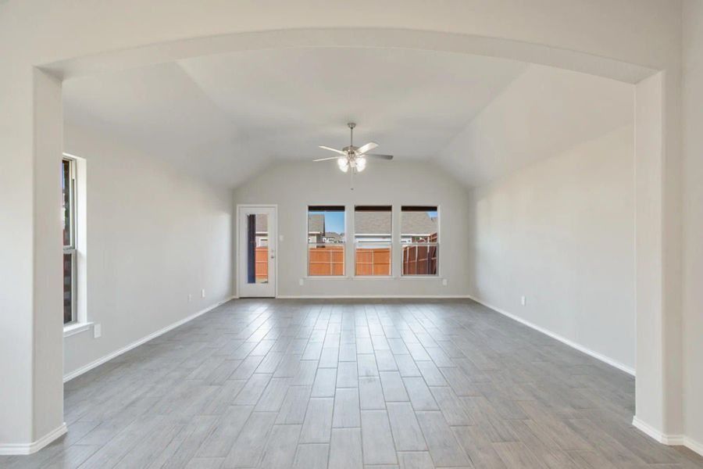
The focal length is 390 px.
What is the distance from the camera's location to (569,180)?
181 inches

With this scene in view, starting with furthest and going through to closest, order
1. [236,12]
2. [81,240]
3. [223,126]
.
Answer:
1. [223,126]
2. [81,240]
3. [236,12]

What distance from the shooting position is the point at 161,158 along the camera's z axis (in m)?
5.07

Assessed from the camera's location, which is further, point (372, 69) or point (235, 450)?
point (372, 69)

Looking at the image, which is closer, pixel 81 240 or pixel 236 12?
pixel 236 12

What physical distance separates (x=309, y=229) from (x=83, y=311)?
16.6 ft

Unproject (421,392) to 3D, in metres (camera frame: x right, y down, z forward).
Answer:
(0.57, 1.27, 3.16)

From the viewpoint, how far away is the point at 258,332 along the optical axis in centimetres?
523

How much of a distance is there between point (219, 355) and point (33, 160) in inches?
103

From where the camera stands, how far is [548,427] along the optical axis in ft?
8.40

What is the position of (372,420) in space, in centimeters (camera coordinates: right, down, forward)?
(15, 127, 267)

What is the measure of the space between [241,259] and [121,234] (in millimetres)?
4017

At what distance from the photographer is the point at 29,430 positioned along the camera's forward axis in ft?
7.41

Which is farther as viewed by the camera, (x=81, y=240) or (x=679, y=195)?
(x=81, y=240)

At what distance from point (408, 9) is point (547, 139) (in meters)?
3.16

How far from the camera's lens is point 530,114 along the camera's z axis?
4.38m

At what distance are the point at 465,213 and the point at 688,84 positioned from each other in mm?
6005

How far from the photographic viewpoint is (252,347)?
4.50m

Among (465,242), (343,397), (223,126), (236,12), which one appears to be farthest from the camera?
(465,242)

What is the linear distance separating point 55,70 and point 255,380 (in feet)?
8.83

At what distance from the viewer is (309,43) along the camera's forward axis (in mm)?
2402

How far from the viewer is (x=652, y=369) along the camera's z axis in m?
2.42

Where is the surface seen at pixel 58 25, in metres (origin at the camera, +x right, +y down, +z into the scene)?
(-1.74, -1.25, 2.33)
